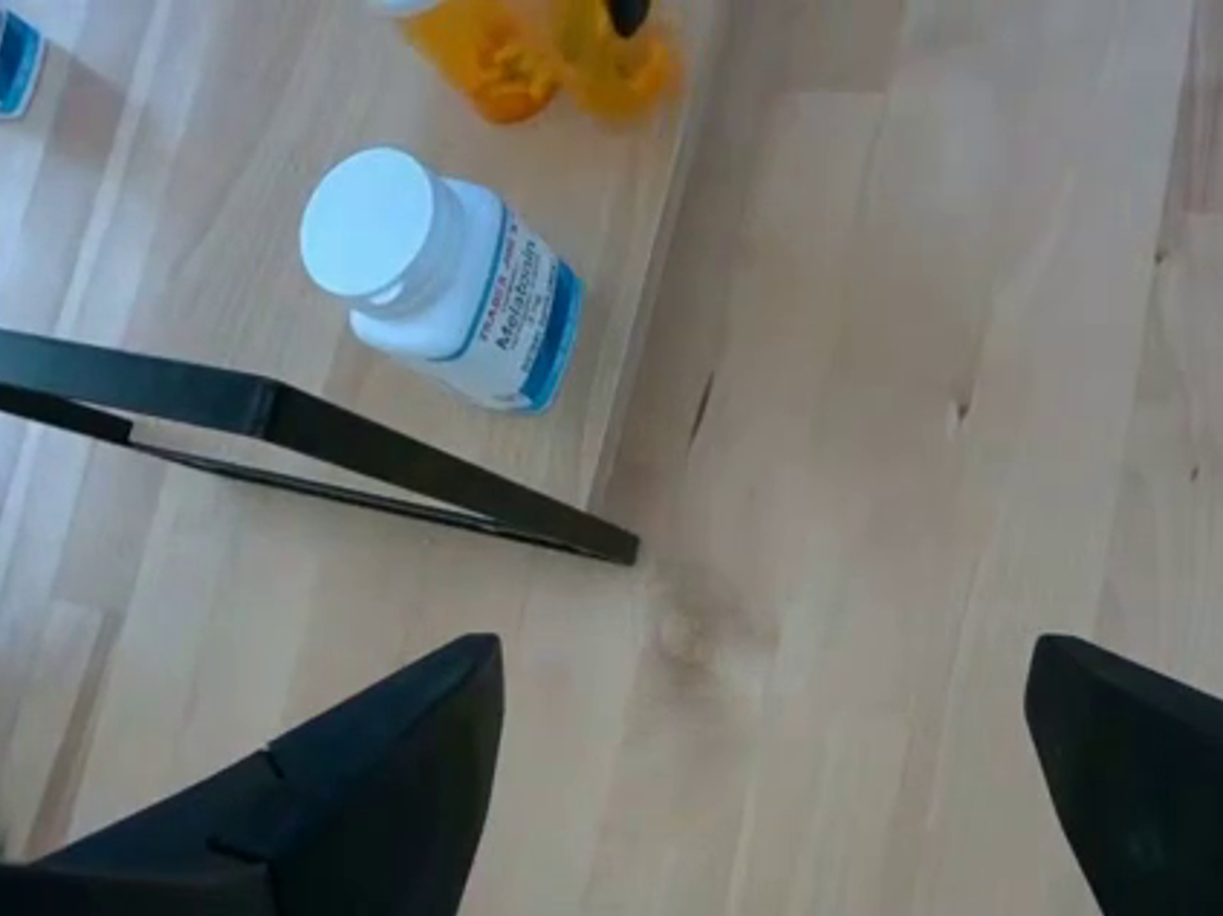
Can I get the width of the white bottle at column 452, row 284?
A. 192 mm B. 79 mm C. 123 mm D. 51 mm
D.

